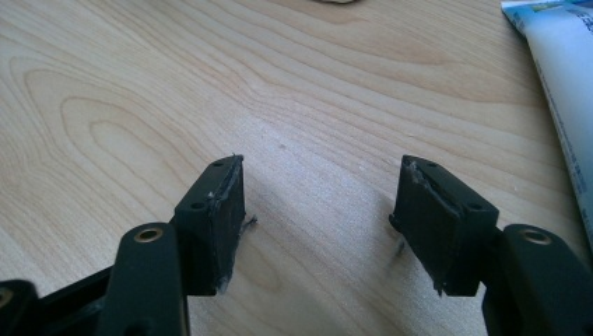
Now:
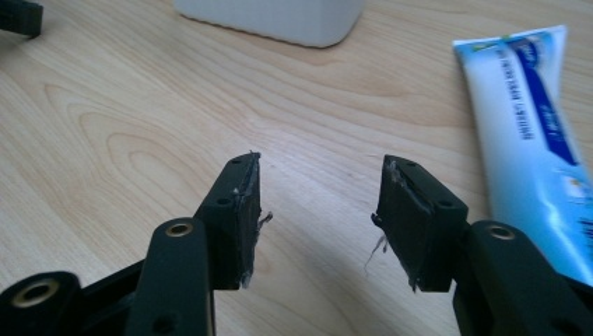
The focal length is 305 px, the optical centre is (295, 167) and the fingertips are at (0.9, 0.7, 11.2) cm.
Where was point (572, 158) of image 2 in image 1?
out of view
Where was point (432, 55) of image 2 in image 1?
[477, 18]
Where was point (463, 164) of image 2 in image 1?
[529, 151]
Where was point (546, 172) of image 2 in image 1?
out of view
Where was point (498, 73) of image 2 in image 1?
[581, 33]
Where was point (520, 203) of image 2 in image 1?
out of view
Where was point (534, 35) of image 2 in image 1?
out of view
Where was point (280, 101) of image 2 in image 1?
[291, 64]
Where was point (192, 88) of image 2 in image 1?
[177, 45]
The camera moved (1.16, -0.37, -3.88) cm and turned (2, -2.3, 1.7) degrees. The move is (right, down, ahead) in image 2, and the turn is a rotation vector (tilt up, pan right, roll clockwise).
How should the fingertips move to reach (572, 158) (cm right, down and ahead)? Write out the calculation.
In image 1: out of view, so can't triangulate
Depth ~ 11.7 cm
Right of the camera = (x - centre x) * depth / focal length = (572 - 295) * 11.7 / 305 = 10.6 cm
Down from the camera = (y - centre y) * depth / focal length = (158 - 167) * 11.7 / 305 = -0.3 cm
From the fingertips = (right, down, depth) - fingertips = (10.6, -0.3, 11.7) - (0.9, 0.7, 11.2) = (9.7, -1.0, 0.5) cm
Is that point where the fingertips would close? no
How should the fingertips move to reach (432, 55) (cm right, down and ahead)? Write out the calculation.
In image 1: (477, 18)
Lens distortion: small
With the camera's turn undone = (477, 18) rotated by (-2, 2.3, -1.7) degrees = (486, 22)
Parallax in x = 486 - 432 = 54 px
Pixels from centre = 486 - 295 = 191 px
Depth = (focal length * move right - pixels from centre * move ahead) / parallax = (305 * 1.16 - 191 * (-3.88)) / 54 = (353.8 - (-741.08)) / 54 = 1094.88 / 54 = 20.3 cm
Right of the camera = (x - centre x) * depth / focal length = (432 - 295) * 20.3 / 305 = 9.1 cm
Down from the camera = (y - centre y) * depth / focal length = (55 - 167) * 20.3 / 305 = -7.5 cm
From the fingertips = (right, down, depth) - fingertips = (9.1, -7.5, 20.3) - (0.9, 0.7, 11.2) = (8.2, -8.2, 9.1) cm
Is that point where the fingertips would close? no
